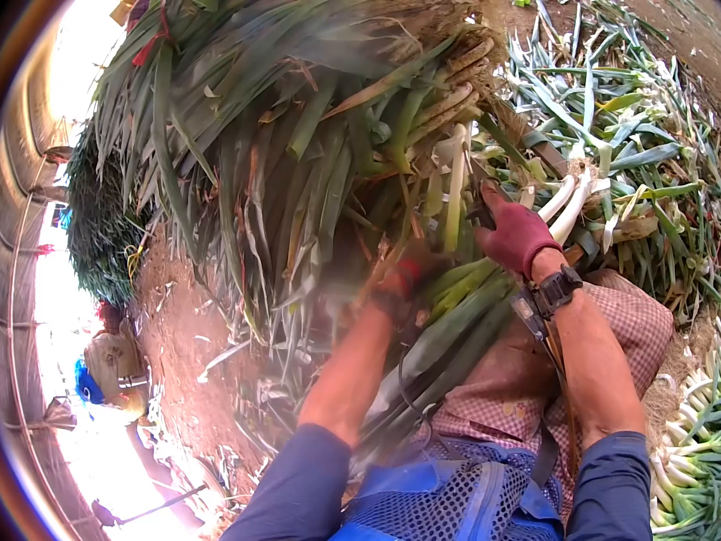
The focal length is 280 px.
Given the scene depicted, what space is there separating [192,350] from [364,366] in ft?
4.479

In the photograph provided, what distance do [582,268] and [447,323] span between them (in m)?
0.399

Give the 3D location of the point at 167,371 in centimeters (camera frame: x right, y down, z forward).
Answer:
(-130.0, 64.2, 140.1)

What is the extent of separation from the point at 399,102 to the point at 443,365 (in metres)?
0.460

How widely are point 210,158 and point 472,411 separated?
613 mm

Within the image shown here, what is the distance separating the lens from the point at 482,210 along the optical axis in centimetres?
36.8

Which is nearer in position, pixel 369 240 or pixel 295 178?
pixel 295 178

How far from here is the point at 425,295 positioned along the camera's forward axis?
39.7 centimetres

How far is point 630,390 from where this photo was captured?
145 mm

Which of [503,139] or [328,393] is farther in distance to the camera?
[503,139]

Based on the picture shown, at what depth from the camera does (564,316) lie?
23.1cm

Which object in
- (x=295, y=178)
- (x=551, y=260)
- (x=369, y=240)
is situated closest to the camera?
(x=551, y=260)

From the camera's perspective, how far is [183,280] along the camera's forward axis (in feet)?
4.297

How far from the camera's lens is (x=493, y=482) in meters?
0.175

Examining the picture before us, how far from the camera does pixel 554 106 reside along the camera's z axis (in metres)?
0.533

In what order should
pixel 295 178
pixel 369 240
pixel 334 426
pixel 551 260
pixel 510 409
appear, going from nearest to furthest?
pixel 551 260 → pixel 334 426 → pixel 510 409 → pixel 295 178 → pixel 369 240

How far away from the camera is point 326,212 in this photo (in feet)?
1.455

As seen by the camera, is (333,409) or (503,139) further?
(503,139)

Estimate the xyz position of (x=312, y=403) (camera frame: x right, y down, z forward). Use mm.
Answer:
(-60, 154, 291)

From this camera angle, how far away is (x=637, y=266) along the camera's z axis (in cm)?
43.1

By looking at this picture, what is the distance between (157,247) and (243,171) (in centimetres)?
163.1

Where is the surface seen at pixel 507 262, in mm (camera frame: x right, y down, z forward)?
(174, -10, 296)

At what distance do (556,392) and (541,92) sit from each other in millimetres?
846
